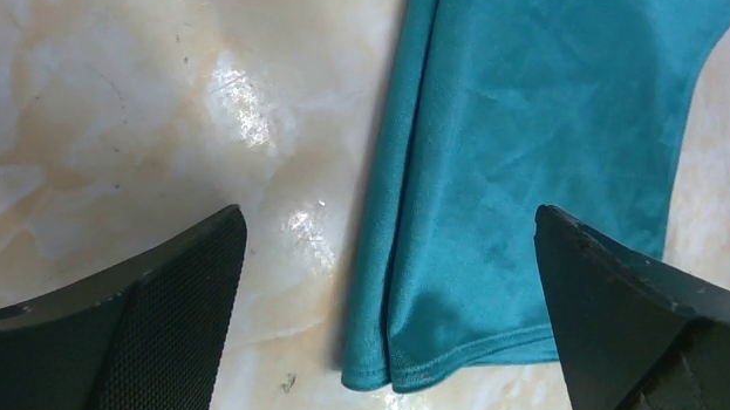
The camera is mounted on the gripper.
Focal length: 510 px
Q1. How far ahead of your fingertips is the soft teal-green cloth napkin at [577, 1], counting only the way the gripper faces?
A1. 13.2 centimetres ahead.

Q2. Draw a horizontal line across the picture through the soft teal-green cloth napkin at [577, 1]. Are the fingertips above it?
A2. No.

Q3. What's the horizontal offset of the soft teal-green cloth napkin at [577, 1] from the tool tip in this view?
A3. 9.0 centimetres to the right, roughly.

